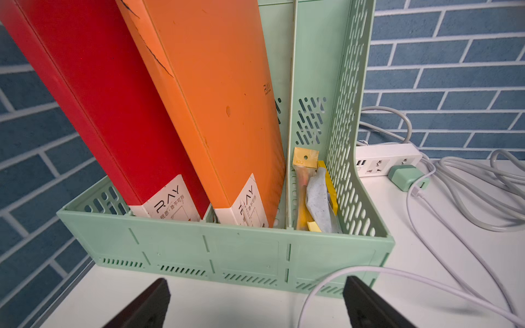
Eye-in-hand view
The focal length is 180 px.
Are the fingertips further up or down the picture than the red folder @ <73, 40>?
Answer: down
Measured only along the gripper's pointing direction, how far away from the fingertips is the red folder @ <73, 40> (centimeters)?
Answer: roughly 9.8 cm
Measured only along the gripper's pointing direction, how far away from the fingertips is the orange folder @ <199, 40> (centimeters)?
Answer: roughly 11.1 cm
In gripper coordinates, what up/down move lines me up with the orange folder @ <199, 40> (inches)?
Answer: up: 4.4 in
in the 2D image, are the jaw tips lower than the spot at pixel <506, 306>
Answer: no
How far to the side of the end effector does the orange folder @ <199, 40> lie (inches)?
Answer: left: 1.8 in
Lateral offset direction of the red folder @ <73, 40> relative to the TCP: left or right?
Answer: left
